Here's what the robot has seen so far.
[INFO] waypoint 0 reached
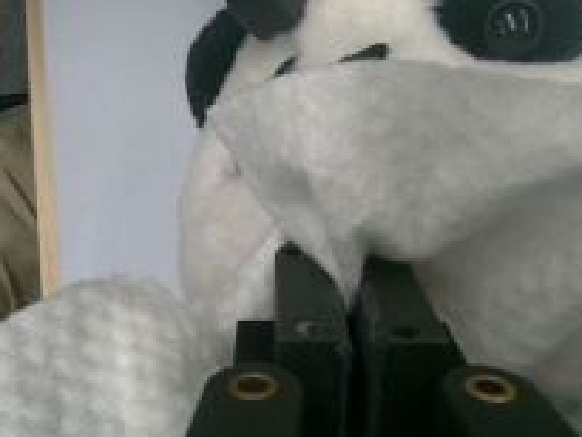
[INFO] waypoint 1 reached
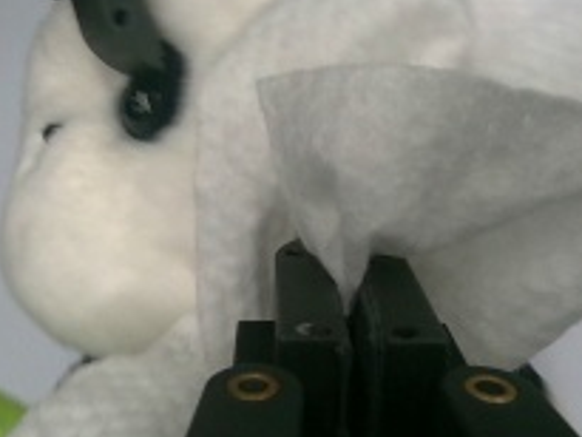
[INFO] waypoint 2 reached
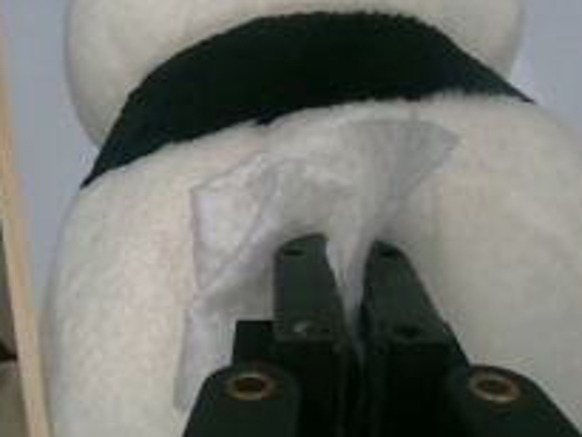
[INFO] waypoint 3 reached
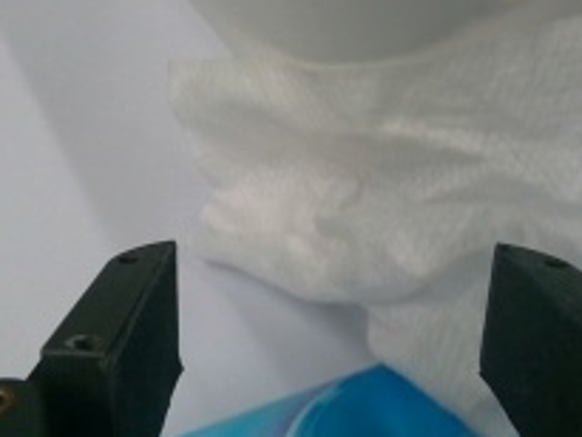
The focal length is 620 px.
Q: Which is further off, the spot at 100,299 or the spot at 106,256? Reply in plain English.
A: The spot at 106,256 is deeper.
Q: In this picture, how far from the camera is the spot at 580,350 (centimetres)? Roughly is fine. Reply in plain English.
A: I'd say 8 centimeters.
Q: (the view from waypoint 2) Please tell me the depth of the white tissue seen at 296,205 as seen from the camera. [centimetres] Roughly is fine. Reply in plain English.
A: About 11 centimeters.
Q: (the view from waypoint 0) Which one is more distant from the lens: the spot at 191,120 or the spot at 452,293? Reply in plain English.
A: The more distant is the spot at 191,120.
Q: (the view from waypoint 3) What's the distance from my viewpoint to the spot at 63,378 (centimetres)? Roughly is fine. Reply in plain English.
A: 7 centimeters or so.
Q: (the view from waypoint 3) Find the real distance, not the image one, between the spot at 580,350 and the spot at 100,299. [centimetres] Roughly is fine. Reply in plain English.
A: About 6 centimeters apart.
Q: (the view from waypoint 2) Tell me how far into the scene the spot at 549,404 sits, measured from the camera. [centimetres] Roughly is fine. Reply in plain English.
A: Depth: 7 centimeters.
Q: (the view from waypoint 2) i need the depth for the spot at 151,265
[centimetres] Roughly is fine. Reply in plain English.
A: It's roughly 11 centimeters from the lens.
